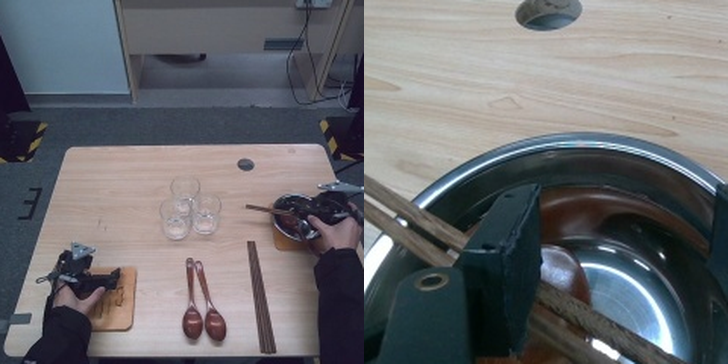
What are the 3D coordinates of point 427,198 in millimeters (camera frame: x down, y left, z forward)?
(6, 40, 136)

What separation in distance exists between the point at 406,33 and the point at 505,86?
0.102 metres

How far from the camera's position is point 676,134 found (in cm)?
19.9

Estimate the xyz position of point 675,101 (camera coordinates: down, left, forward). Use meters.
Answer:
(-0.047, -0.075, 0.213)

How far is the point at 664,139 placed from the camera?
0.650ft

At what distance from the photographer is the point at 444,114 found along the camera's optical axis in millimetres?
234

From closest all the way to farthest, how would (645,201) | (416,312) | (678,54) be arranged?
(416,312), (645,201), (678,54)

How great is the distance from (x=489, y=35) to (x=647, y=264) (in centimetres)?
20.4

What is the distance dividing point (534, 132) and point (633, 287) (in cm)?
10.6

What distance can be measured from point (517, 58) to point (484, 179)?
0.461 ft

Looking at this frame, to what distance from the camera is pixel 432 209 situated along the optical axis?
0.448 ft

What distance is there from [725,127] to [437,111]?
0.551 ft

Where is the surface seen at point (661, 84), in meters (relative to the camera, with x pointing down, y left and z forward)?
(-0.060, -0.070, 0.223)

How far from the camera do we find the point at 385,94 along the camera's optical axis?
254 mm

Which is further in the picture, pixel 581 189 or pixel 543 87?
pixel 543 87

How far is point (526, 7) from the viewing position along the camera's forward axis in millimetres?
293

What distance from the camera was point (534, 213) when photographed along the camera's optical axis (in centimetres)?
9.4

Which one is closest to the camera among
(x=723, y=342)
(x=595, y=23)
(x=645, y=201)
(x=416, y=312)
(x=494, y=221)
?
(x=416, y=312)

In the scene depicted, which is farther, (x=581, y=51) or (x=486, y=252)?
(x=581, y=51)

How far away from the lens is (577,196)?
0.485ft

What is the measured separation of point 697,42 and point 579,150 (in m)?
0.155

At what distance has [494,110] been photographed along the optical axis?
231mm

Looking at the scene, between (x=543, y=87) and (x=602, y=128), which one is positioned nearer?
(x=602, y=128)
